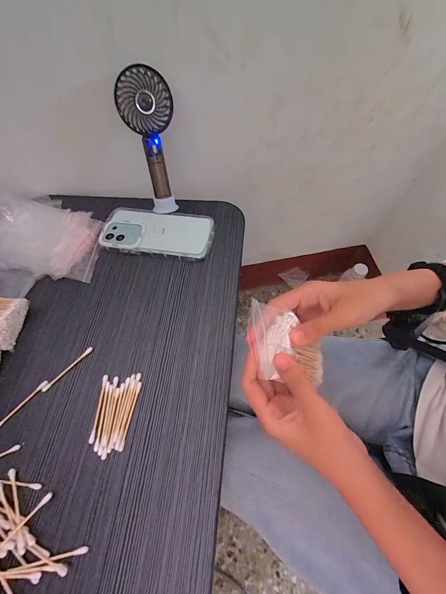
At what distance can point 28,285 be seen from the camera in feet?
1.170

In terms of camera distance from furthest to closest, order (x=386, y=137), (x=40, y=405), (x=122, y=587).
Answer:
(x=386, y=137)
(x=40, y=405)
(x=122, y=587)

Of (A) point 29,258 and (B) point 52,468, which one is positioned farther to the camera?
(A) point 29,258

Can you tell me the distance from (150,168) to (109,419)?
0.331 m

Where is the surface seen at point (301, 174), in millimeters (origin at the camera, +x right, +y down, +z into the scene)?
(152, -236, 491)

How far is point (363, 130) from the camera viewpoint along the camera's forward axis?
441 millimetres

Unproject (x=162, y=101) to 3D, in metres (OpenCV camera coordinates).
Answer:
(-0.080, -0.257, 0.334)

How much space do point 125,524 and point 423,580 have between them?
9.58 inches

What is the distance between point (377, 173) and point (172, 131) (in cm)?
41.6

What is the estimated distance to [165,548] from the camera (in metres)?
0.231

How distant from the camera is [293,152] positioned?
0.444 metres

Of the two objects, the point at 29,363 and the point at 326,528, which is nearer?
the point at 326,528

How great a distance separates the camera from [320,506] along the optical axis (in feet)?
0.885

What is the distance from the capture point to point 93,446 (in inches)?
10.49

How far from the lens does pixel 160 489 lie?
25.2cm

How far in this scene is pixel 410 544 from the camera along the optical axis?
190 millimetres

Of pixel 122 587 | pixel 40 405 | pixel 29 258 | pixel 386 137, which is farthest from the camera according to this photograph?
pixel 386 137

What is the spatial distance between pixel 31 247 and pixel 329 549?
0.518m

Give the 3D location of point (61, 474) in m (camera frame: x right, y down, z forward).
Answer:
(-0.164, 0.180, 0.259)

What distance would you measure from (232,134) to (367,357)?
40.1 cm

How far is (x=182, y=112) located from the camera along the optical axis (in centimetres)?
38.4

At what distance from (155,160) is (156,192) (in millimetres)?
44

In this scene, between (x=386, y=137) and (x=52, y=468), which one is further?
(x=386, y=137)
